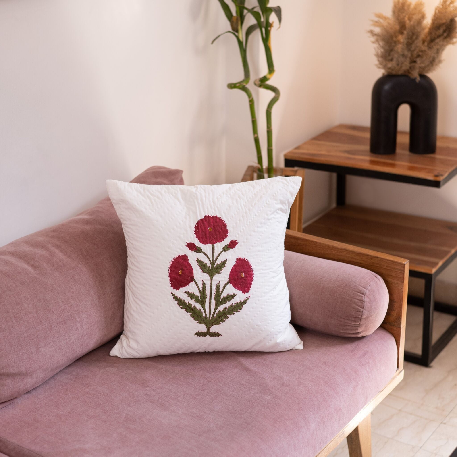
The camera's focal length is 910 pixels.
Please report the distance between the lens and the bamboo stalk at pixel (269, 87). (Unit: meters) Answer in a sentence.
Looking through the camera, the bamboo stalk at pixel (269, 87) is about 2.68 m away.
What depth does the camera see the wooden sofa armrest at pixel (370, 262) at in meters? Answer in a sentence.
The distance between the lens and the wooden sofa armrest at pixel (370, 262) is 2.23 m.
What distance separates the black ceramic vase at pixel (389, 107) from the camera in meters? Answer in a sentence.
The camera depth at the black ceramic vase at pixel (389, 107) is 2.82 m.
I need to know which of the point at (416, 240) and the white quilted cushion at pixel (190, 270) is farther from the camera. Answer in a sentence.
Of the two, the point at (416, 240) and the white quilted cushion at pixel (190, 270), the farther is the point at (416, 240).
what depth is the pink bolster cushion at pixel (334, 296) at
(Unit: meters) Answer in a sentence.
The pink bolster cushion at pixel (334, 296) sits 2.14 m from the camera.
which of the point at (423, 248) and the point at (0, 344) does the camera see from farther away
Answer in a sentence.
Between the point at (0, 344) and the point at (423, 248), the one that lies farther from the camera is the point at (423, 248).
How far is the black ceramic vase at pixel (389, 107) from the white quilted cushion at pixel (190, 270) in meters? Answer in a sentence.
The straight-line distance between the black ceramic vase at pixel (389, 107) and the white quilted cushion at pixel (190, 270) is 1.06 m.
